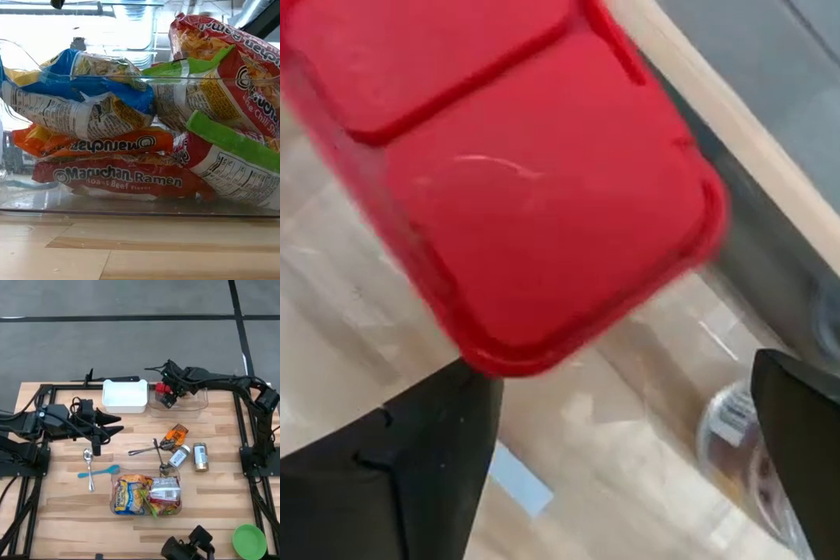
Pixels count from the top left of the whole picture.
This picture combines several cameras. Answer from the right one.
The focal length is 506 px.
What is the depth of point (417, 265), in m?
0.071
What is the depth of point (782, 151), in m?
0.162
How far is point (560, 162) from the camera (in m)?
0.073
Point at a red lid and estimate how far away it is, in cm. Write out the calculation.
Location: (498, 185)
Edges: (366, 214), (622, 34)
Size in the image = √((622 − 366)² + (214 − 34)²) = 313 px
Real size ≈ 4.6 cm
Depth = focal length × real size / size in the image = 506 × 4.6 / 313 = 7.4 cm
